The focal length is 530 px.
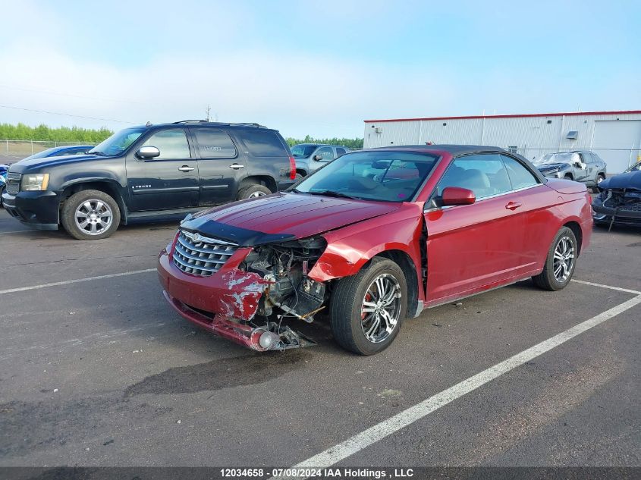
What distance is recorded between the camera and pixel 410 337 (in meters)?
4.61

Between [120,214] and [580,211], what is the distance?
6998 mm

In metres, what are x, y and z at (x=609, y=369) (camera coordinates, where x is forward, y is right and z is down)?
(3.99, 2.18, 0.98)

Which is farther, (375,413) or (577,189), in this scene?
(577,189)

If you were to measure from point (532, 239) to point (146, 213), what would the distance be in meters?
6.39

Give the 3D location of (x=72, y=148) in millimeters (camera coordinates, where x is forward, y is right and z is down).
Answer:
(11602, -5430, -2009)

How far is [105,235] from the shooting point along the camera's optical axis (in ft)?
28.9

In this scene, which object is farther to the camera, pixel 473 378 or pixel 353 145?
pixel 353 145

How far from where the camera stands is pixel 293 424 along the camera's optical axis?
3.17 meters

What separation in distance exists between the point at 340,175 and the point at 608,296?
333cm

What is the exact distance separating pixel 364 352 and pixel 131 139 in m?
6.77

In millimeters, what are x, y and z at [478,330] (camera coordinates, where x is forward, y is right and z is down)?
(4797, 1428, 817)

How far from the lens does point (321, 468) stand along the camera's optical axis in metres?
2.75

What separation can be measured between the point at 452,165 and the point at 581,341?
1.90 m

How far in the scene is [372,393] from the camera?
11.7 feet

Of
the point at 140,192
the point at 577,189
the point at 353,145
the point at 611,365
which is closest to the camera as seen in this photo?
the point at 611,365

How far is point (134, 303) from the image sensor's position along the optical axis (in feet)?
17.5

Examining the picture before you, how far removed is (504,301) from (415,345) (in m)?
1.75

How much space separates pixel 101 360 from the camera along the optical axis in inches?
157

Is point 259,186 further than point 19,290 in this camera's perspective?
Yes

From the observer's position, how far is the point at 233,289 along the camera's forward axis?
370 centimetres

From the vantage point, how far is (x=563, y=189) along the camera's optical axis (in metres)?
6.03

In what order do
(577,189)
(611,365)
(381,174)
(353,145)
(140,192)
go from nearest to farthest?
1. (611,365)
2. (381,174)
3. (577,189)
4. (140,192)
5. (353,145)
